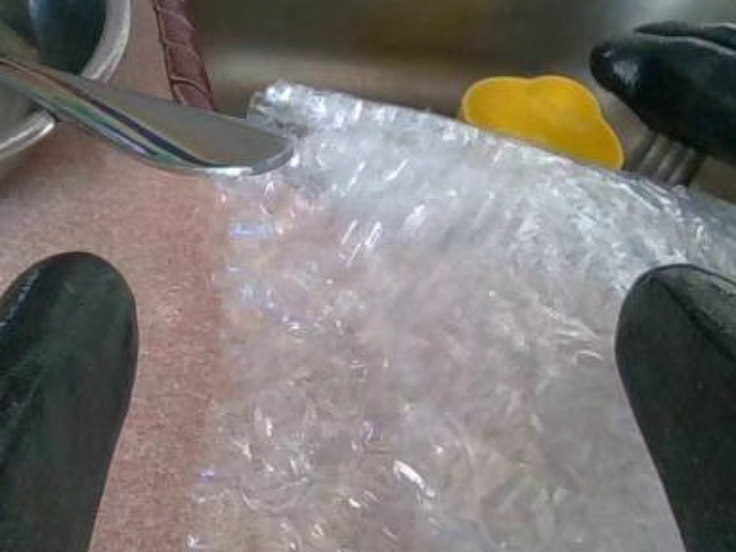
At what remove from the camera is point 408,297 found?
14.1 cm

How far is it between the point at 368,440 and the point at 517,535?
0.03m

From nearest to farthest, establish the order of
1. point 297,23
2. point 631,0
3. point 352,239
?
1. point 352,239
2. point 297,23
3. point 631,0

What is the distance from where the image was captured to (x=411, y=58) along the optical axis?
534 mm

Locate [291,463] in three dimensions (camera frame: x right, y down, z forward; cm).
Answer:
(-1.2, 2.9, 11.8)

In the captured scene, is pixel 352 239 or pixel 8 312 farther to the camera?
pixel 352 239

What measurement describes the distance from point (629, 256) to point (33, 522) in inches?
5.11

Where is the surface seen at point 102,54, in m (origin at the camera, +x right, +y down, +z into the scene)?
(-0.061, -0.050, 0.172)

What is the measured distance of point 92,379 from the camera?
83mm

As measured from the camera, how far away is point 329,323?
5.41 inches

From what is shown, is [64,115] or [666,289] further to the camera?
[64,115]

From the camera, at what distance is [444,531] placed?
0.377 ft

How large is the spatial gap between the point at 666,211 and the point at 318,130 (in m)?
0.08

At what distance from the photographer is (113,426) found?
89 millimetres

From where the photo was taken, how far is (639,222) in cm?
16.9

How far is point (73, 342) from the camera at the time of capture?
3.17 inches

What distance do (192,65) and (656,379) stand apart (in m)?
0.18

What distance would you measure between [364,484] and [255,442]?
0.063 ft

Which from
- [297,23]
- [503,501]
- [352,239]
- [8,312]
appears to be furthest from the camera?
[297,23]

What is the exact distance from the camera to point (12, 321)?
8.1 centimetres

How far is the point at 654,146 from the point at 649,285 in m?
0.17

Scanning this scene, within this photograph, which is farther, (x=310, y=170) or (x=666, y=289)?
(x=310, y=170)

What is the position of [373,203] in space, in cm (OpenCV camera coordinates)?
(0.1, -1.4, 14.8)
